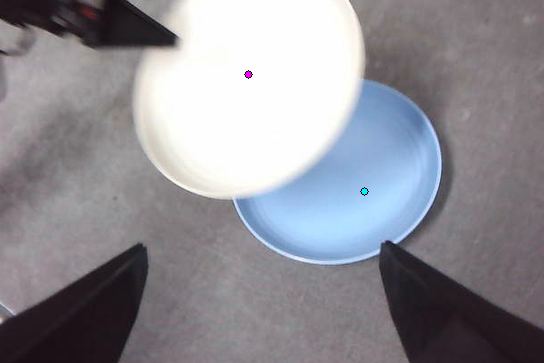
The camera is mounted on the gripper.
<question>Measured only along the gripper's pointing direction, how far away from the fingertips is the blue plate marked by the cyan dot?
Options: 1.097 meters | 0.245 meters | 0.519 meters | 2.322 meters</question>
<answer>0.245 meters</answer>
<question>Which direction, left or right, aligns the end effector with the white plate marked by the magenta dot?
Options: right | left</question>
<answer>left</answer>
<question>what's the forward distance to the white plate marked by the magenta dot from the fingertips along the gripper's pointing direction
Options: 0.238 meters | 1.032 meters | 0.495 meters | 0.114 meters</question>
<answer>0.238 meters</answer>
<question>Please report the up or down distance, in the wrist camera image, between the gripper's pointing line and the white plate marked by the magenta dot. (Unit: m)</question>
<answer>up by 0.015 meters</answer>
